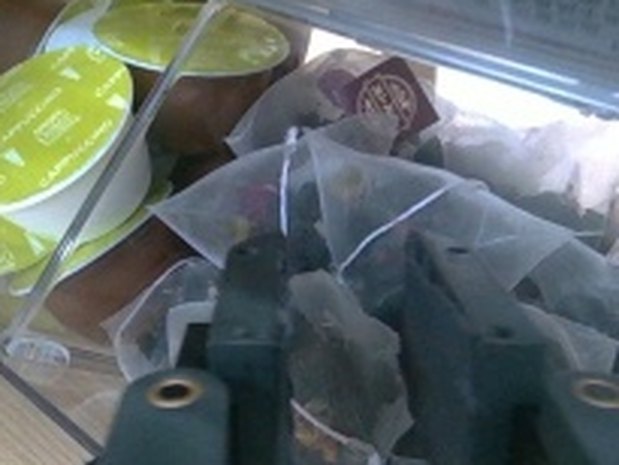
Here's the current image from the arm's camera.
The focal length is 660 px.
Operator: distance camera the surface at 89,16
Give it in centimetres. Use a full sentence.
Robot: The camera is separated from the surface at 89,16 by 19.0 cm.
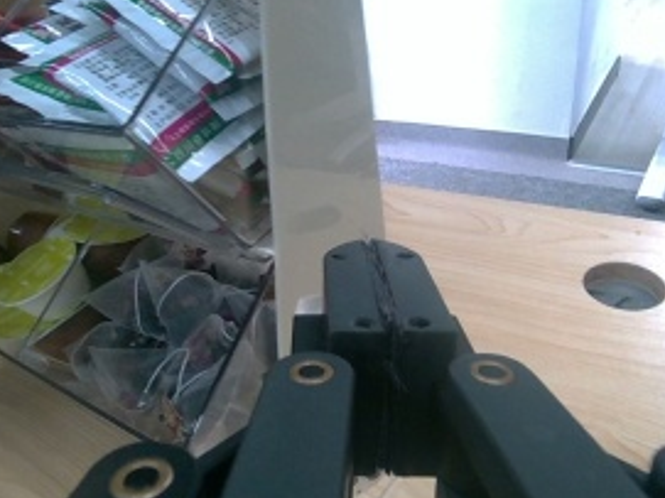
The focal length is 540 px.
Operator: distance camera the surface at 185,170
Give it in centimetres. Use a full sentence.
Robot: The camera is separated from the surface at 185,170 by 19.3 cm.
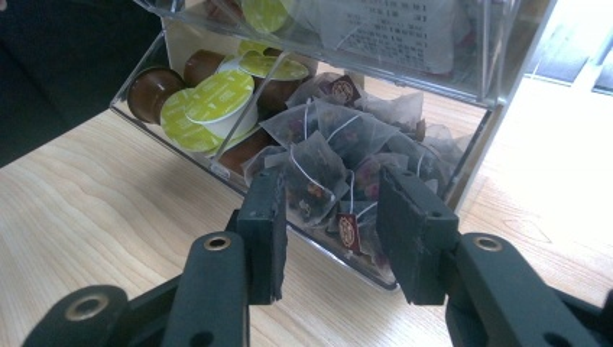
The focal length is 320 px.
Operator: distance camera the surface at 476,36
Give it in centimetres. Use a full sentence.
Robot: The camera is separated from the surface at 476,36 by 10.8 cm.
